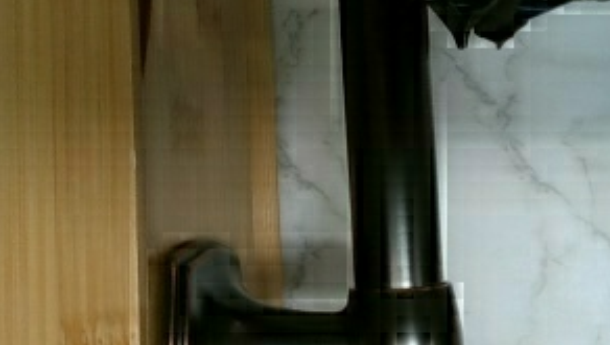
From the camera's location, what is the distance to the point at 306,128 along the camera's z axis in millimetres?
281

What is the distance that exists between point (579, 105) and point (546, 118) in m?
0.015

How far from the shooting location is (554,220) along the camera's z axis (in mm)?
274

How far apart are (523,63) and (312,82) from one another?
0.306 feet

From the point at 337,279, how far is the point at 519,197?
87mm

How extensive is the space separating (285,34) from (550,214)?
0.140 meters

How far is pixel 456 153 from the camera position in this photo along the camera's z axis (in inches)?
11.00

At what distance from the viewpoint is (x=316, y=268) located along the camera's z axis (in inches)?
10.96

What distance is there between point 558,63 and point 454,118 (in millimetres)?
51

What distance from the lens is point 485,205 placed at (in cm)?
27.7

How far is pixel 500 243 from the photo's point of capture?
0.276 meters

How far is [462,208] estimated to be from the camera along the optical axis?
10.95 inches

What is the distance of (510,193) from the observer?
0.907ft

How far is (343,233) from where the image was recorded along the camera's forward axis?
0.278 m

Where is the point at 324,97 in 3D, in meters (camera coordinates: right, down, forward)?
(0.009, -0.033, 0.280)

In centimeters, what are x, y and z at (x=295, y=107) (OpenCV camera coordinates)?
(-0.4, -2.8, 28.2)

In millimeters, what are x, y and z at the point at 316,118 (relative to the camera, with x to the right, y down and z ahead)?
(5, -24, 281)
